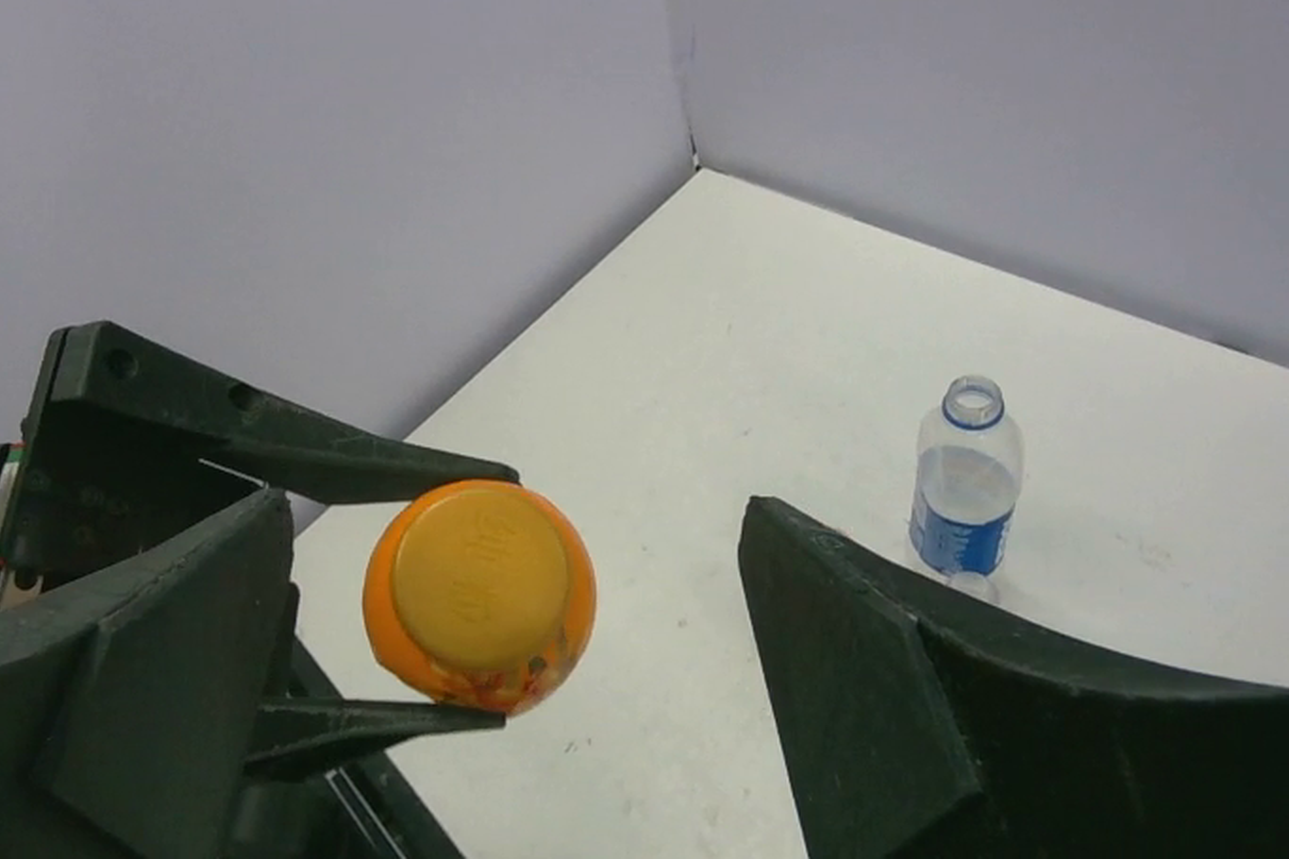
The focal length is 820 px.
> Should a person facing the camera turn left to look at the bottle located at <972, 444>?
yes
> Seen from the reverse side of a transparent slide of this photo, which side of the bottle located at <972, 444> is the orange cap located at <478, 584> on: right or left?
right
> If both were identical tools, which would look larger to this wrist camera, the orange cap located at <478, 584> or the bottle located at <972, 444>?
the orange cap
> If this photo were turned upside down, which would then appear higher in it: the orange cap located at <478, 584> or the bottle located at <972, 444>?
the orange cap
